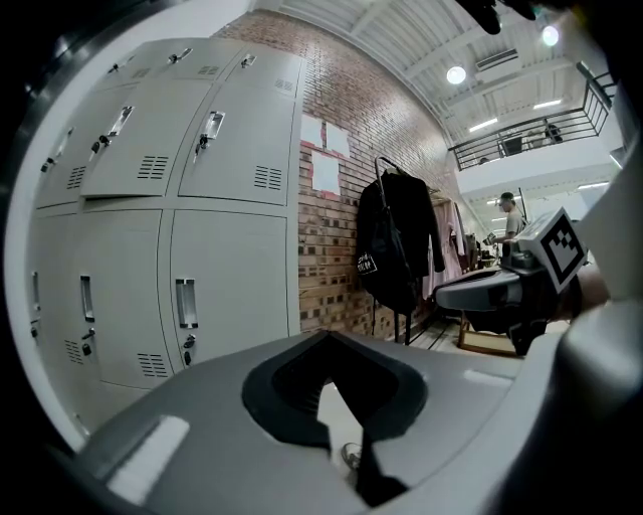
the spot at [217, 306] distance from viewpoint (metres): 0.28
nearer item, the spot at [274, 201] vs the spot at [345, 285]: spot at [274, 201]
the spot at [338, 124] depth (from camera) (metres): 1.00
measured distance the spot at [274, 201] to the spot at [326, 130] (metres): 1.01
distance from camera to the spot at [369, 340] (metres): 0.08
the spot at [336, 315] depth value (metres): 0.92
the spot at [326, 130] distance from viewpoint (metres): 0.94
